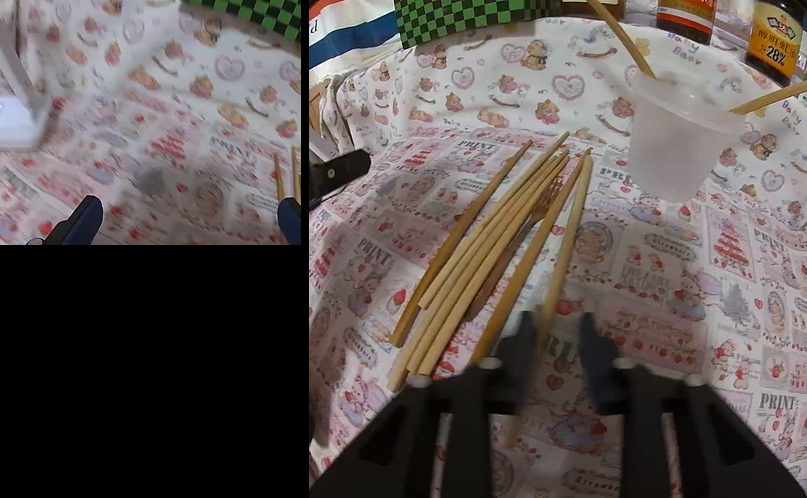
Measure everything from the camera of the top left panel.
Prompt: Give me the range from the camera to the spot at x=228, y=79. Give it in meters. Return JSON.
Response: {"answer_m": 0.249}

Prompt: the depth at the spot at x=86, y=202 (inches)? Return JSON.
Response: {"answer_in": 4.0}

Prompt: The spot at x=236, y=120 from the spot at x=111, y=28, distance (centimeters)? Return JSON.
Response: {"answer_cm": 21.2}

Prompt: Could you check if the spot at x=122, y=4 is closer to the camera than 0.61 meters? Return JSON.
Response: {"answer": true}

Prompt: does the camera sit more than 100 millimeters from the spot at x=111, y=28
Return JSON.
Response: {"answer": true}

